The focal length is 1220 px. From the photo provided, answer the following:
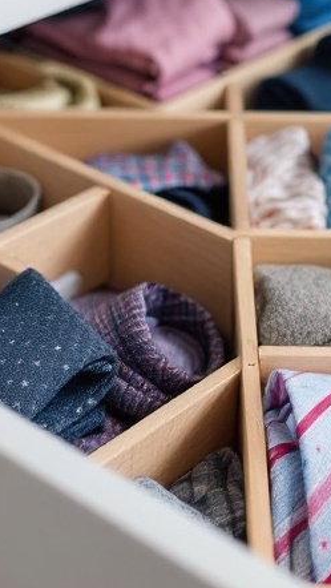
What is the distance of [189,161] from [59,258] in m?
0.13

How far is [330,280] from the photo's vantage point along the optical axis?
2.42 ft

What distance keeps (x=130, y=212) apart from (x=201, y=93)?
187 mm

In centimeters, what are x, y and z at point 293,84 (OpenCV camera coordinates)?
(10, -16, 94)

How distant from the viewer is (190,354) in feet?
2.48

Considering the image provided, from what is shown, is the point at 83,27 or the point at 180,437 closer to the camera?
the point at 180,437

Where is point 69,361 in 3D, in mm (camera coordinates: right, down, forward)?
(-50, 35, 649)

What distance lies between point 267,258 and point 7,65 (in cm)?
33

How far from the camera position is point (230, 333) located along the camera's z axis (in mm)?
781

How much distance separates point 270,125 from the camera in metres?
0.92

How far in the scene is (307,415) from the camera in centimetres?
62

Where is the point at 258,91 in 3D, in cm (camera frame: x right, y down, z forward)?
(8, -16, 98)

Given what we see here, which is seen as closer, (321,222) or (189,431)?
(189,431)

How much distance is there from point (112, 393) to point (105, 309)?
0.25ft

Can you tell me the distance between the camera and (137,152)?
0.92 meters

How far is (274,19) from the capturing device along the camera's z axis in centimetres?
102

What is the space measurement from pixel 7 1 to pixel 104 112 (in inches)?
6.2

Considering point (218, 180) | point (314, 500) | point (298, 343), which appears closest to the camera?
point (314, 500)

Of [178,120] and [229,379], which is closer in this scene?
[229,379]

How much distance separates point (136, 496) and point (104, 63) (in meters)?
0.63

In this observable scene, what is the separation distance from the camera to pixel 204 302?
2.63 ft

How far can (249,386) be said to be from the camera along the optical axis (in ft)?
2.15

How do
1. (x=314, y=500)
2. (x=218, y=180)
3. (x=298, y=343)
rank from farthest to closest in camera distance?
(x=218, y=180) → (x=298, y=343) → (x=314, y=500)
